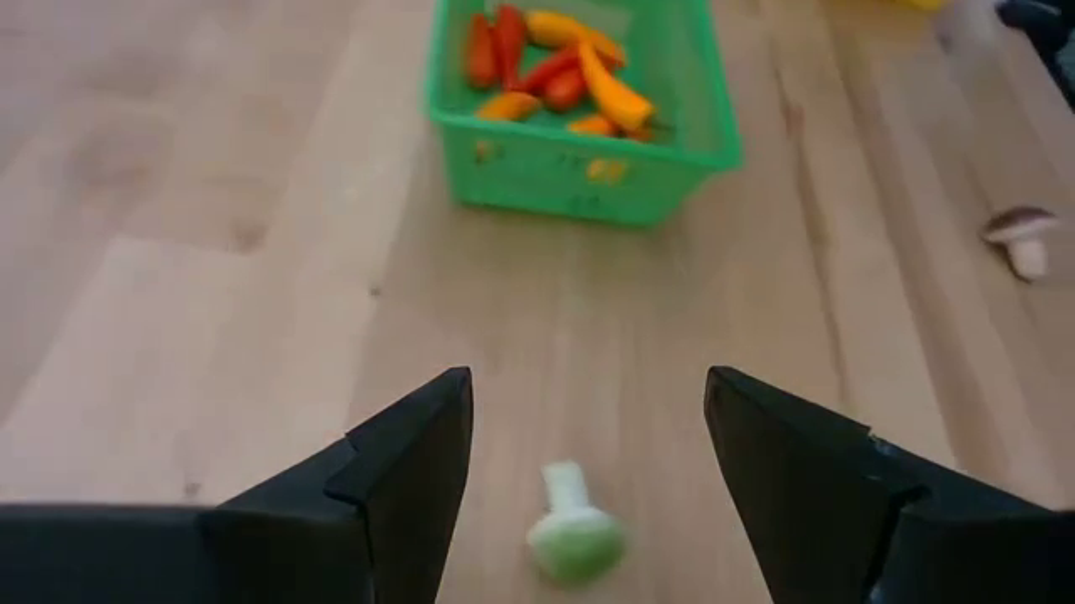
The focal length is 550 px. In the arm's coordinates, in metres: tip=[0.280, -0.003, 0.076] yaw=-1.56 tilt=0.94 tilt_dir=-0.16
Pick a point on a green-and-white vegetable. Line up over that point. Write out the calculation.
Green-and-white vegetable: pixel (576, 539)
Going straight down, the gripper lands at: (519, 499)
Gap right in the picture ≈ 0.012 m
Gap up in the picture ≈ -0.016 m
Picture right, in the arm's axes = (cos(yaw), sin(yaw)) = (cos(-1.56), sin(-1.56)) = (0.011, -1.000)
Picture up, in the arm's axes = (-sin(yaw), cos(yaw)) = (1.000, 0.011)
Move = gap right × picture right + gap up × picture up = 0.012 × (0.011, -1.000) + (-0.016) × (1.000, 0.011) = (-0.016, -0.012) m
Target = tip + move = (0.280, -0.003) + (-0.016, -0.012) = (0.264, -0.015) m
Distance to move = √((-0.016)² + (-0.012)²) = 0.02000 m
Lined up before moving (within 0.02 m)? 0.02000 ≥ 0.02, so no
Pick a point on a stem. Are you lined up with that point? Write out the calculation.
Stem: pixel (565, 484)
Going straight down, the gripper lands at: (519, 499)
Gap right in the picture ≈ 0.012 m
Gap up in the picture ≈ 0.003 m
Picture right, in the arm's axes = (cos(yaw), sin(yaw)) = (cos(-1.56), sin(-1.56)) = (0.011, -1.000)
Picture up, in the arm's axes = (-sin(yaw), cos(yaw)) = (1.000, 0.011)
Move = gap right × picture right + gap up × picture up = 0.012 × (0.011, -1.000) + 0.003 × (1.000, 0.011) = (0.003, -0.012) m
Target = tip + move = (0.280, -0.003) + (0.003, -0.012) = (0.283, -0.015) m
Distance to move = √(0.003² + (-0.012)²) = 0.012 m
Lined up (within 0.02 m)? 0.012 < 0.02, so yes
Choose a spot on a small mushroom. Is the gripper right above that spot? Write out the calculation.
Small mushroom: pixel (1017, 227)
Going straight down, the gripper lands at: (519, 499)
Gap right in the picture ≈ 0.244 m
Gap up in the picture ≈ 0.135 m
Picture right, in the arm's axes = (cos(yaw), sin(yaw)) = (cos(-1.56), sin(-1.56)) = (0.011, -1.000)
Picture up, in the arm's axes = (-sin(yaw), cos(yaw)) = (1.000, 0.011)
Move = gap right × picture right + gap up × picture up = 0.244 × (0.011, -1.000) + 0.135 × (1.000, 0.011) = (0.138, -0.243) m
Target = tip + move = (0.280, -0.003) + (0.138, -0.243) = (0.418, -0.246) m
Distance to move = √(0.138² + (-0.243)²) = 0.279 m
Lined up (within 0.02 m)? 0.279 ≥ 0.02, so no
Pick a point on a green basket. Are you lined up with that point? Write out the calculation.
Green basket: pixel (524, 166)
Going straight down, the gripper lands at: (519, 499)
Gap right in the picture ≈ -0.009 m
Gap up in the picture ≈ 0.105 m
Picture right, in the arm's axes = (cos(yaw), sin(yaw)) = (cos(-1.56), sin(-1.56)) = (0.011, -1.000)
Picture up, in the arm's axes = (-sin(yaw), cos(yaw)) = (1.000, 0.011)
Move = gap right × picture right + gap up × picture up = -0.009 × (0.011, -1.000) + 0.105 × (1.000, 0.011) = (0.105, 0.010) m
Target = tip + move = (0.280, -0.003) + (0.105, 0.010) = (0.385, 0.007) m
Distance to move = √(0.105² + 0.010²) = 0.105 m
Lined up (within 0.02 m)? 0.105 ≥ 0.02, so no
